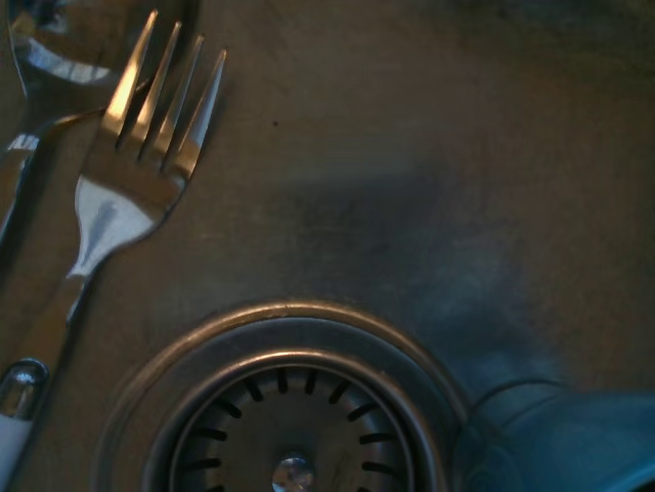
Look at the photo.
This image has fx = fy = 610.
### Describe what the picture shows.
A fork and part of a spoon lie in a metal sink beside a round drain strainer, with a blue-green object at the lower right.

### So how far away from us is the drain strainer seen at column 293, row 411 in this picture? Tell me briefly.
Roughly 0.190 m from the viewpoint.

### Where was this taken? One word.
Sink

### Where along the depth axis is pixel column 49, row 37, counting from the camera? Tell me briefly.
About 0.164 m.

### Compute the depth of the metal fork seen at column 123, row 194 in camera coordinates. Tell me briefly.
0.178 m or so.

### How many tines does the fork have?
Four tines

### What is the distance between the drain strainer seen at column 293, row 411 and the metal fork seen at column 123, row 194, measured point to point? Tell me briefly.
About 0.083 m apart.

